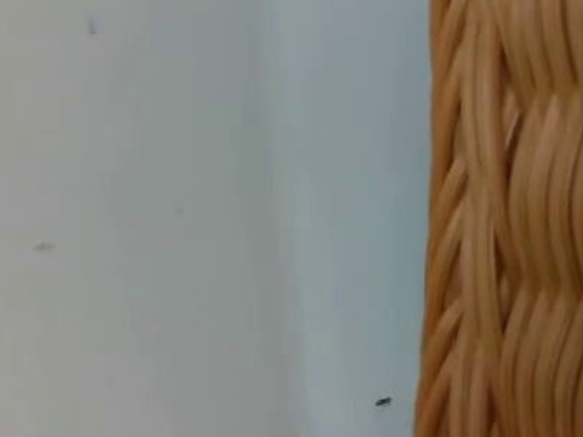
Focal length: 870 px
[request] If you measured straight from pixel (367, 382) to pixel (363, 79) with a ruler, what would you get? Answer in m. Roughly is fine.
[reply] 0.13 metres
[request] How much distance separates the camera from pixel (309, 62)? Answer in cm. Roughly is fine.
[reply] 37 centimetres
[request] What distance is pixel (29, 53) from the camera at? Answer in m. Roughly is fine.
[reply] 0.30 metres
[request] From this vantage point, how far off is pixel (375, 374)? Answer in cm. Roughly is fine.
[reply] 37 centimetres
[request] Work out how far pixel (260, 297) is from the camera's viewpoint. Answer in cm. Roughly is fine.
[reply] 34 centimetres
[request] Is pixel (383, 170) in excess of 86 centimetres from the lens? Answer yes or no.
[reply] No
